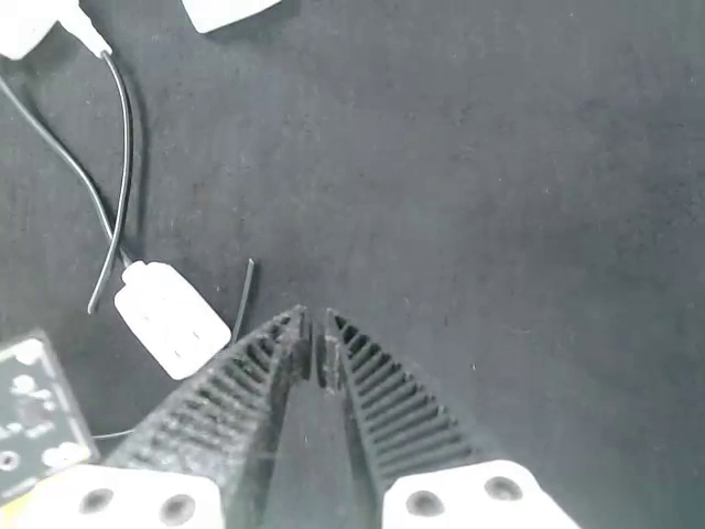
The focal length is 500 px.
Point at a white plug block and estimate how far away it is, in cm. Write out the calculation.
Location: (167, 314)
Opposite edges: (139, 339), (195, 290)
Size in the image = sqrt((195 - 139)**2 + (339 - 290)**2) = 74 px
True size ~ 3.3 cm
Distance = focal length * true size / size in the image = 500 * 3.3 / 74 = 22.3 cm
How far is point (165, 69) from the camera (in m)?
0.256
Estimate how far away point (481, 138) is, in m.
0.244
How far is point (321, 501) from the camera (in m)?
0.231
